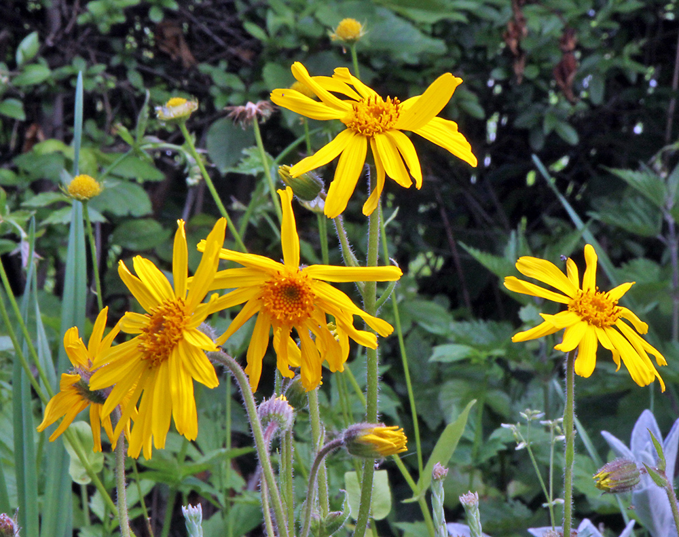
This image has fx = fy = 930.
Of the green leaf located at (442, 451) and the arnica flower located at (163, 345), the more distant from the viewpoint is the green leaf.
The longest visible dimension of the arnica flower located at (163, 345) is 0.06 metres.
